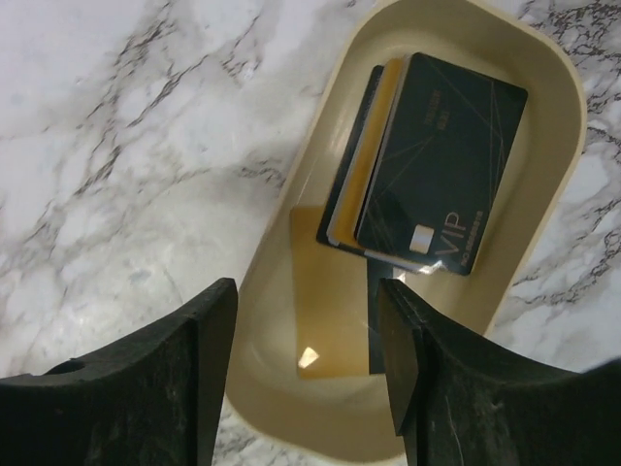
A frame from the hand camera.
viewer distance to the spot at (442, 131)	18.1 cm
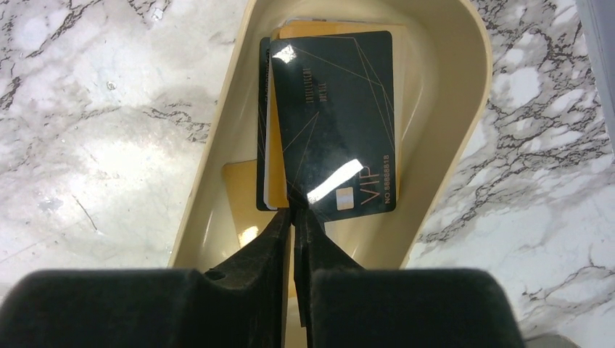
viewer distance to the spot at (386, 253)	16.0 cm
